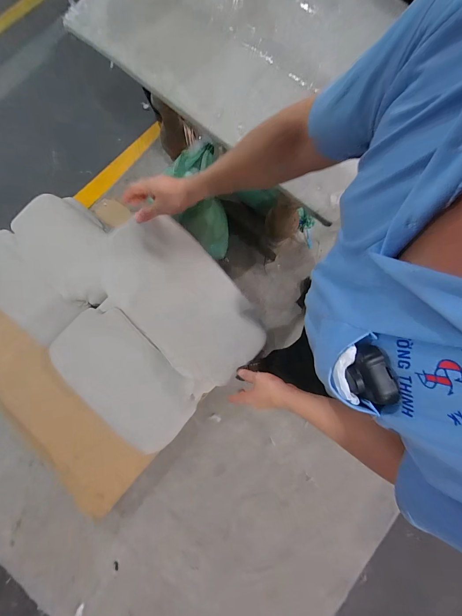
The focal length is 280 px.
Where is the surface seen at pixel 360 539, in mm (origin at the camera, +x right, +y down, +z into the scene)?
(565, 1014, 1214)

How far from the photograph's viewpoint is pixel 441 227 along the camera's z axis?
0.207 m

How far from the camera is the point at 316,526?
125.9 cm

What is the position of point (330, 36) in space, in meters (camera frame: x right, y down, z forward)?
(0.265, -0.725, 0.741)

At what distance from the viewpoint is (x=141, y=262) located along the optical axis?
0.647 metres

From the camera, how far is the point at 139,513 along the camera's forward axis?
1296mm

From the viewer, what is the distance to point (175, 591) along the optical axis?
48.35 inches

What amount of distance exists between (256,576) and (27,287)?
1.537 metres

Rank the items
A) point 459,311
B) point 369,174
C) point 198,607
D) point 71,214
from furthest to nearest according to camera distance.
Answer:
point 198,607, point 71,214, point 369,174, point 459,311

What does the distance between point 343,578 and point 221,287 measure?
1426 millimetres

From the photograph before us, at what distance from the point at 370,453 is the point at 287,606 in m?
1.344

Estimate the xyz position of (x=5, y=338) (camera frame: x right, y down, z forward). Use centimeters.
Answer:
(-110.9, 14.9, 136.7)

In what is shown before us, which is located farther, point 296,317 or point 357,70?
point 296,317

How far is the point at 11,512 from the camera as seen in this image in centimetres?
125.6

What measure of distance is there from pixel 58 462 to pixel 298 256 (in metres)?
1.554

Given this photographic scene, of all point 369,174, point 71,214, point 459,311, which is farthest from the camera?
point 71,214

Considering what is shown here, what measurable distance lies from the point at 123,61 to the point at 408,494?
1096mm

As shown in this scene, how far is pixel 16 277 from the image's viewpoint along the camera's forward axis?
968 millimetres

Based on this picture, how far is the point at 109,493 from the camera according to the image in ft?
3.939

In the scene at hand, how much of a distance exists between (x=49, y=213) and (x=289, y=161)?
2.915 ft

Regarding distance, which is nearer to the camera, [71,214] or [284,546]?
[71,214]

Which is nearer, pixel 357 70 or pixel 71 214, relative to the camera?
pixel 357 70

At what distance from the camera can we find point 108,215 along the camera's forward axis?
1.383 meters
